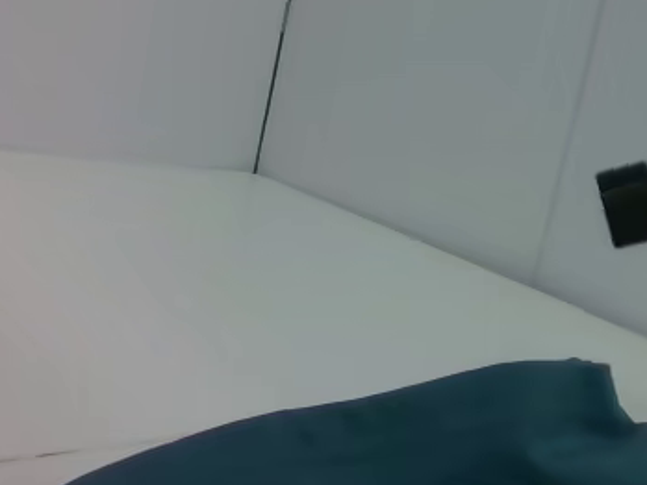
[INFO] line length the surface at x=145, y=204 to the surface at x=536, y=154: 0.353 metres
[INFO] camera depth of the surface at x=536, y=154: 1.021 metres
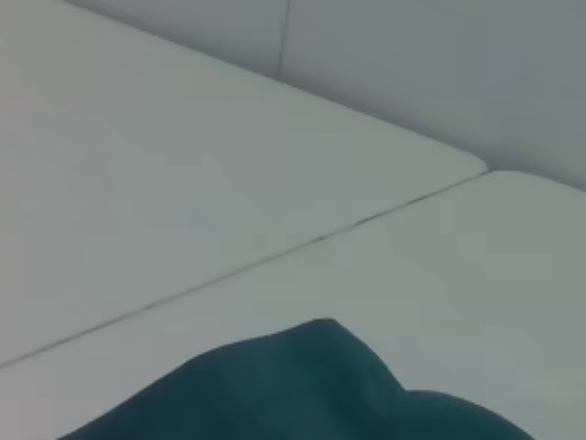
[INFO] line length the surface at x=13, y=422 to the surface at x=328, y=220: 0.276 metres
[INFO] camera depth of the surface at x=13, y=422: 0.450 metres
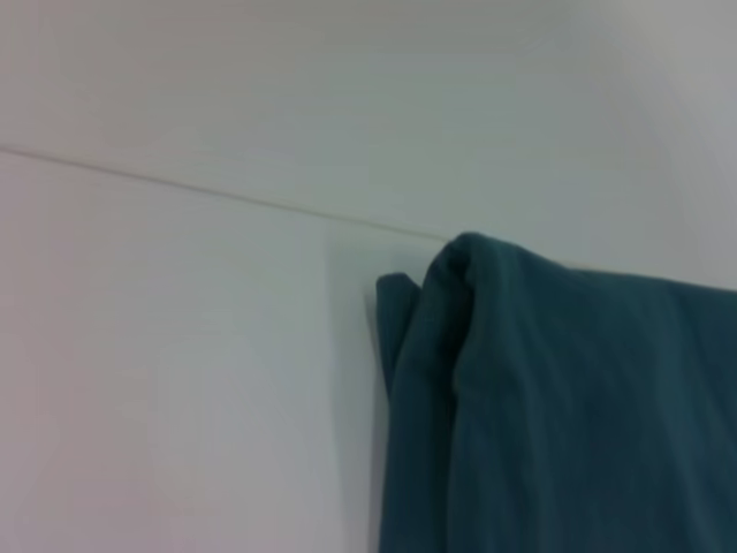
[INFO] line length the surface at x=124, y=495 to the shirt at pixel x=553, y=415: 0.163 metres
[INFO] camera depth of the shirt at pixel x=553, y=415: 0.281 metres
